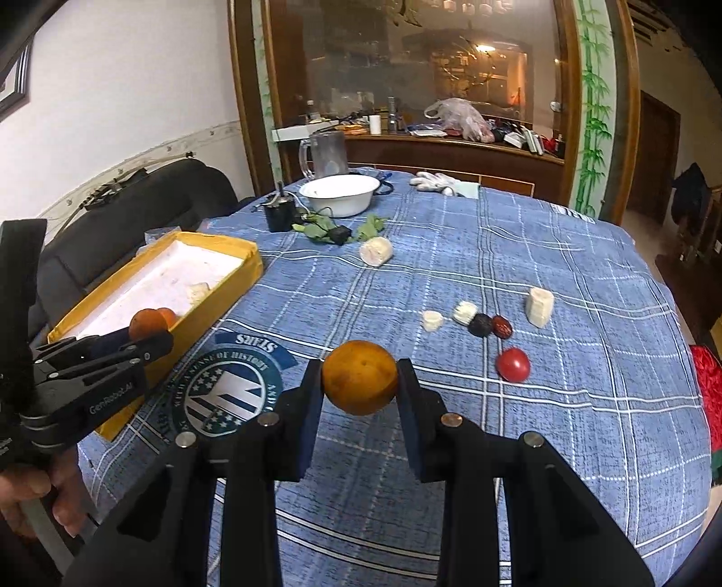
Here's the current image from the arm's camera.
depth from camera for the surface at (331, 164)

519 mm.

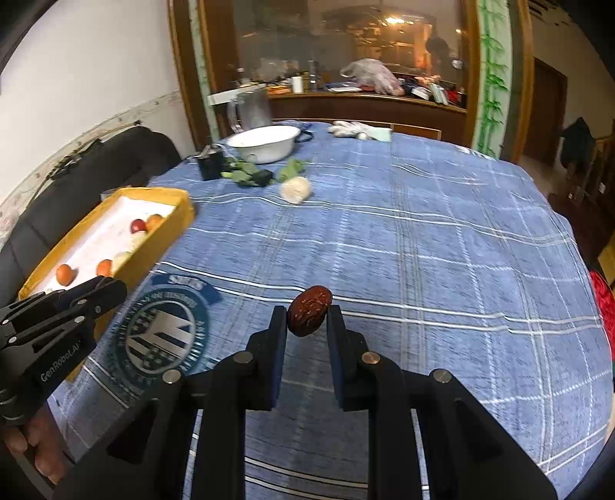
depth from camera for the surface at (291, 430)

120 mm.

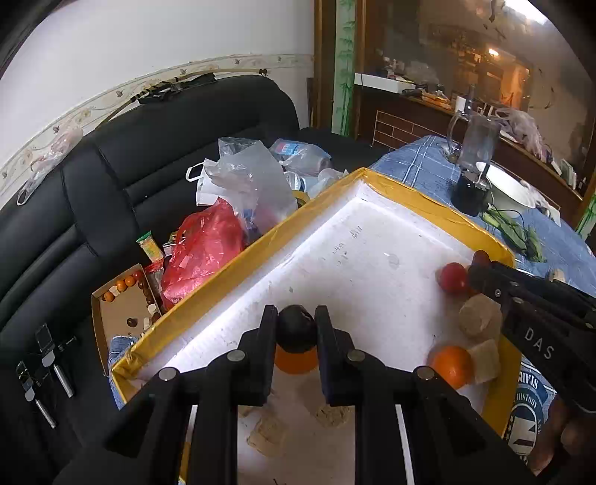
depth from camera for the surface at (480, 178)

236 mm.

